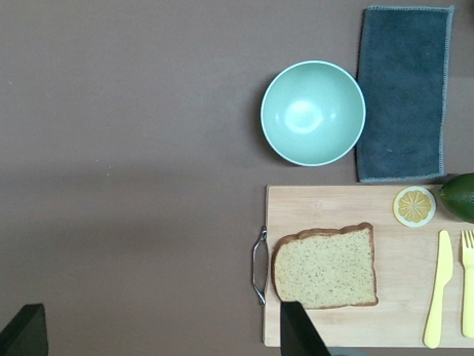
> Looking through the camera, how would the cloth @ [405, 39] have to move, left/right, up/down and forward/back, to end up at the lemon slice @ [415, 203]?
19 mm to the right, 226 mm down and 12 mm forward
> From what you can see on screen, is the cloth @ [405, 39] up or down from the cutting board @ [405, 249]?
up
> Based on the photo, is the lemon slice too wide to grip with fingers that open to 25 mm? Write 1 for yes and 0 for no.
1
